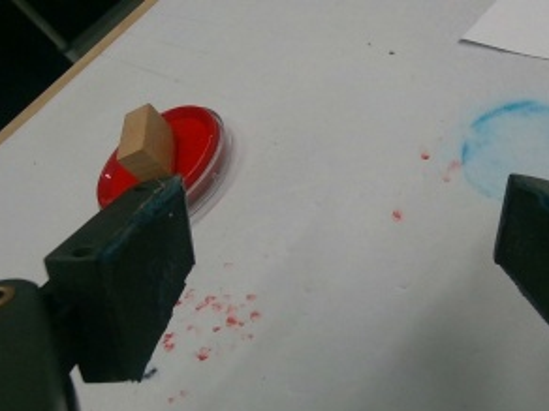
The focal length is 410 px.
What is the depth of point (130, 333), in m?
0.075
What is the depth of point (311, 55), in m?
0.239
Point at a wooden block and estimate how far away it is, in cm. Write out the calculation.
Location: (145, 143)
Edges: (119, 143), (173, 143)
Size in the image = 173 - 119 = 54 px
Physical size ≈ 2.6 cm
Distance from the camera = focal length * physical size / size in the image = 410 * 2.6 / 54 = 19.7 cm
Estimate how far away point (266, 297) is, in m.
0.159
